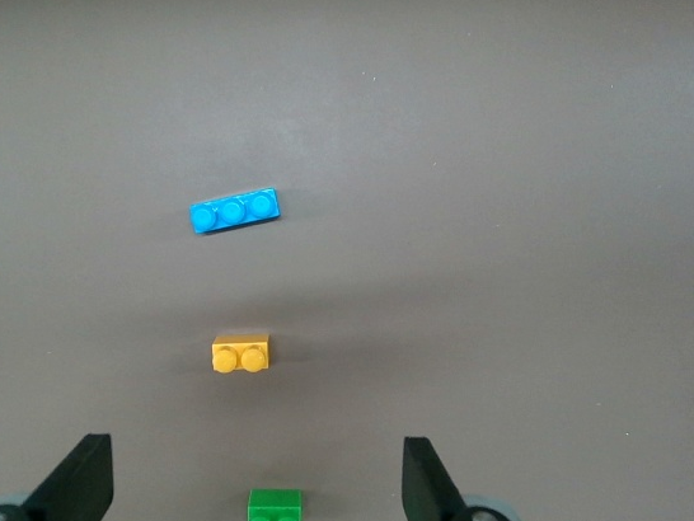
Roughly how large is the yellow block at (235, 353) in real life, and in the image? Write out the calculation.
Physical size ~ 6.2 cm
Edges: (212, 353), (268, 353)
Size in the image = 268 - 212 = 56 px
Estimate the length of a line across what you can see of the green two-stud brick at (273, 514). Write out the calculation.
Physical size ~ 6.1 cm
Edges: (248, 514), (300, 514)
Size in the image = 300 - 248 = 52 px
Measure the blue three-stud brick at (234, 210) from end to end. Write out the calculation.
Physical size ~ 9.5 cm
Edges: (191, 220), (278, 202)
Size in the image = sqrt((278 - 191)**2 + (220 - 202)**2) = 89 px
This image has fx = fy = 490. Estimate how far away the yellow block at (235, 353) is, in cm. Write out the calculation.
Depth = focal length * physical size / size in the image = 490 * 6.2 / 56 = 54.2 cm
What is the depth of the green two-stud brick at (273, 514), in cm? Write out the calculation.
Depth = focal length * physical size / size in the image = 490 * 6.1 / 52 = 57.5 cm
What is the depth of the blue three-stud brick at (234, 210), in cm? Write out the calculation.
Depth = focal length * physical size / size in the image = 490 * 9.5 / 89 = 52.3 cm
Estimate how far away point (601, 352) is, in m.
0.596
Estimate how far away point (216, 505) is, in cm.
61.8
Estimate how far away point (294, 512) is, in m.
0.578
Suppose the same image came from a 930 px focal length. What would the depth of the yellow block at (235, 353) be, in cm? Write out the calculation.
Depth = focal length * physical size / size in the image = 930 * 6.2 / 56 = 103.0 cm
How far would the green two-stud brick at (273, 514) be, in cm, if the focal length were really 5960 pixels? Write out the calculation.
Depth = focal length * physical size / size in the image = 5960 * 6.1 / 52 = 699.2 cm
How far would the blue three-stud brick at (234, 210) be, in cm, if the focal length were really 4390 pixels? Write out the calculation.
Depth = focal length * physical size / size in the image = 4390 * 9.5 / 89 = 468.6 cm
